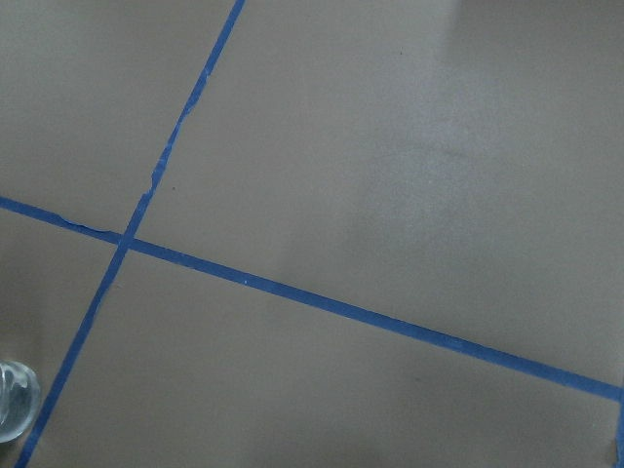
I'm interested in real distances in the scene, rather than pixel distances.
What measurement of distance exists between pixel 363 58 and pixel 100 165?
10.29 inches

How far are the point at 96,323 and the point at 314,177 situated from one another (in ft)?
0.707

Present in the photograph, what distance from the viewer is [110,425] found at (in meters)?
0.340

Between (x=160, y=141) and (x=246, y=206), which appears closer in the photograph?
(x=246, y=206)

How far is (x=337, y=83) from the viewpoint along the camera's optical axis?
415 mm

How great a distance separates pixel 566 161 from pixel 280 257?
24.8cm

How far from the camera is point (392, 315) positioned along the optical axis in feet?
1.133

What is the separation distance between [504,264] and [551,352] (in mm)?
70

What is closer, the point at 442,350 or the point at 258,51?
the point at 442,350

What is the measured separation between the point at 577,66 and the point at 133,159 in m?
0.406

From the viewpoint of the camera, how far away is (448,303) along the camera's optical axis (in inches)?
13.53

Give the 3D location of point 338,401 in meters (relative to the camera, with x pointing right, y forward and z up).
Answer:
(0.019, 0.330, -0.123)

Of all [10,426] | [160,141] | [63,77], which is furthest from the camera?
[63,77]

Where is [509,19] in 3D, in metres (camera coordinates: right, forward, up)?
(0.182, 0.419, 0.199)

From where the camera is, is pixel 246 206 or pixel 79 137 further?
pixel 79 137

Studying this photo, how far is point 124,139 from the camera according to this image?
1.375ft

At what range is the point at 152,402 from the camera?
34.2cm

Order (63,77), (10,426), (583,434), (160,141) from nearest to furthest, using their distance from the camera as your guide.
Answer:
(583,434)
(10,426)
(160,141)
(63,77)

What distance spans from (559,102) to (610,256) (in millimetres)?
138

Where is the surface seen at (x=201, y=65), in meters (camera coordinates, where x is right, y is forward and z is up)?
(-0.108, 0.437, 0.162)

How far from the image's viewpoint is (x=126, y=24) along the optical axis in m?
0.464

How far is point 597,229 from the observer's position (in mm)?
350

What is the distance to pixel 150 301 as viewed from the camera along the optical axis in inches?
14.47
